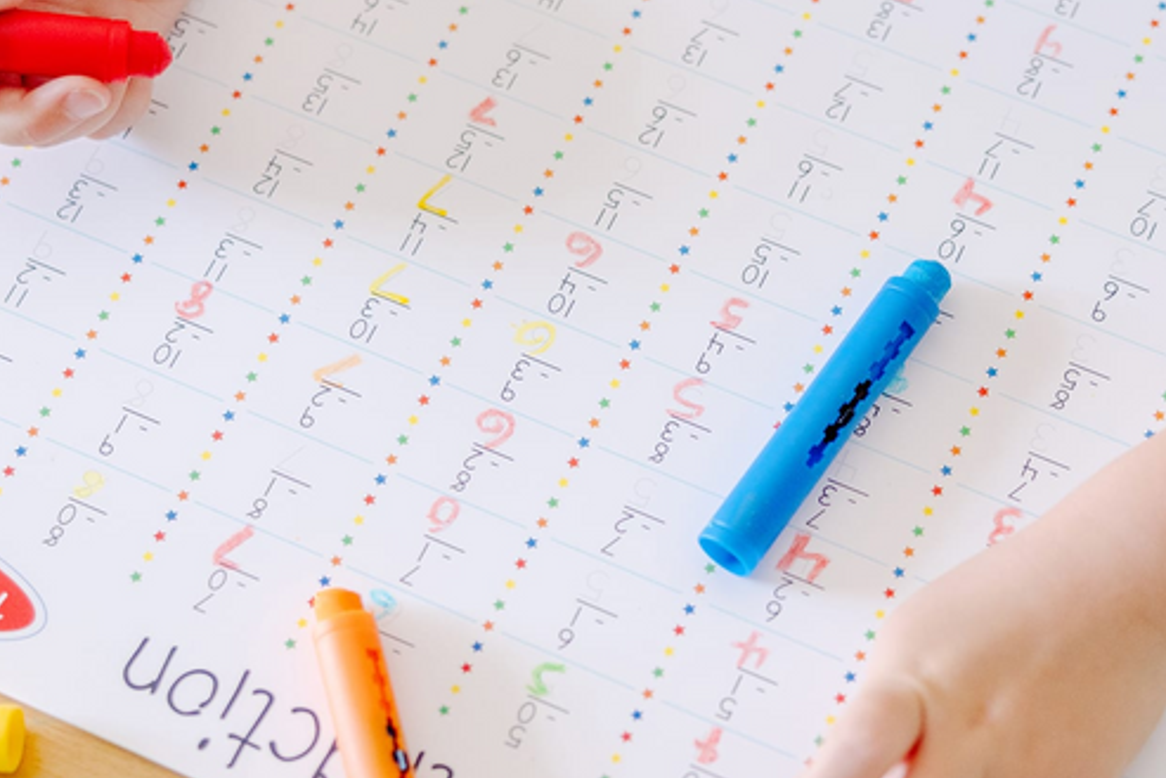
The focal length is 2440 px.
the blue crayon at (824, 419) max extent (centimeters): 8.0
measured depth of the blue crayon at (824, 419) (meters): 0.520
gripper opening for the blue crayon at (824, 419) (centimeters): 1.4
